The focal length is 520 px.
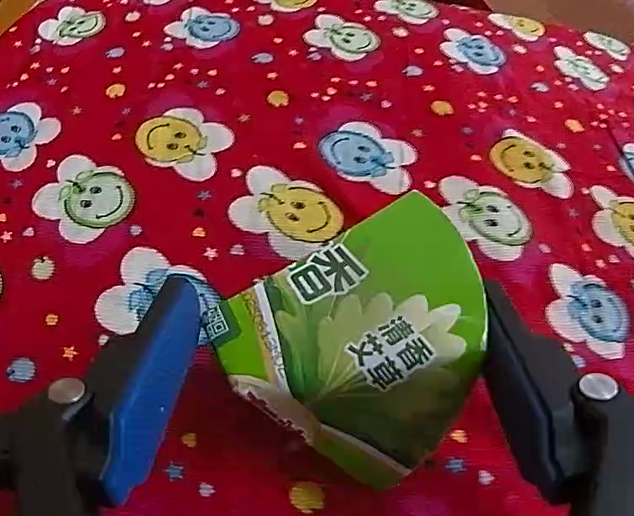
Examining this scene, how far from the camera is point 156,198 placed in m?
0.177

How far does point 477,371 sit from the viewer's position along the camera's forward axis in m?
0.102

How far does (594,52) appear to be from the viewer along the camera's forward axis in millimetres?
280

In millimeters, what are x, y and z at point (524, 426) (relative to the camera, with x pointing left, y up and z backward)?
(-35, -30, -81)

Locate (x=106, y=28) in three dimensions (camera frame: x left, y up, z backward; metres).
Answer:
(0.113, 0.115, -0.236)

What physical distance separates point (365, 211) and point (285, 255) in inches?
1.37

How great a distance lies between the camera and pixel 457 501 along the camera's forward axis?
0.419 feet

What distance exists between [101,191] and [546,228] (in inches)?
6.64

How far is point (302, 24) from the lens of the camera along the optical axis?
25.4 centimetres

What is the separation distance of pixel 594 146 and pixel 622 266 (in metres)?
0.073

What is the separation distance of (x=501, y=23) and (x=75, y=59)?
0.248 m

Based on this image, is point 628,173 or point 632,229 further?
point 628,173

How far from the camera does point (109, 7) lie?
0.247 m

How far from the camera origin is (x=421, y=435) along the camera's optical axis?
0.108 metres

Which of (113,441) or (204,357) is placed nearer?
(113,441)

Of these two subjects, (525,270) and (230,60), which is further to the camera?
(230,60)

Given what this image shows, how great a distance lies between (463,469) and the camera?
0.133 metres

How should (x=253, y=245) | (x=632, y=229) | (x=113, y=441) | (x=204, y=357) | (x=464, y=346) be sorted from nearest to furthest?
(x=113, y=441) < (x=464, y=346) < (x=204, y=357) < (x=253, y=245) < (x=632, y=229)

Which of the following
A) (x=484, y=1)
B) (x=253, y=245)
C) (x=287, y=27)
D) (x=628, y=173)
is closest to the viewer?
(x=253, y=245)

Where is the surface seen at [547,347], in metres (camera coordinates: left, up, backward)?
(-0.043, -0.019, -0.091)

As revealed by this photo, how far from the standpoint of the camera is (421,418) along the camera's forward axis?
4.17 inches

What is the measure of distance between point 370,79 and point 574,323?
0.469ft

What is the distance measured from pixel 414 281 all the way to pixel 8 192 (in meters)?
0.151
